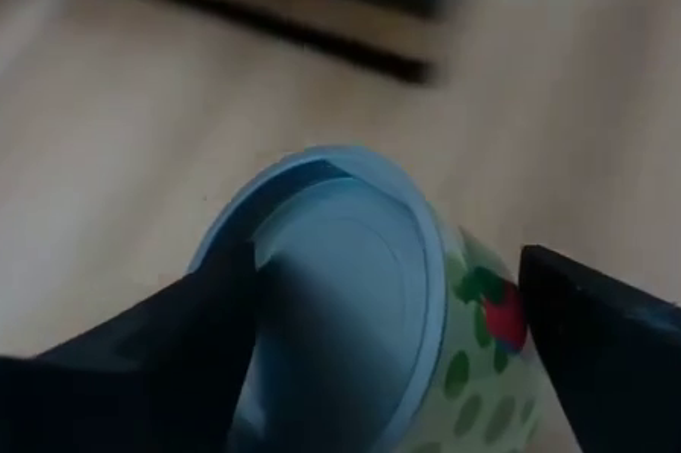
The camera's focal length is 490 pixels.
Operator: Does the robot need to move its hand up or down, as its camera sees things, to point at the light wooden board at (617, 137)?
Robot: up
Operator: What distance along the pointing axis separates the jaws from the light wooden board at (617, 137) (mm)? Digits only.
Robot: 73
Operator: gap between jaw tips and the can at (394, 371) (mm)? Digits only.
Robot: 27
Operator: Camera view: the light wooden board at (617, 137) left or right of the gripper?
Robot: right
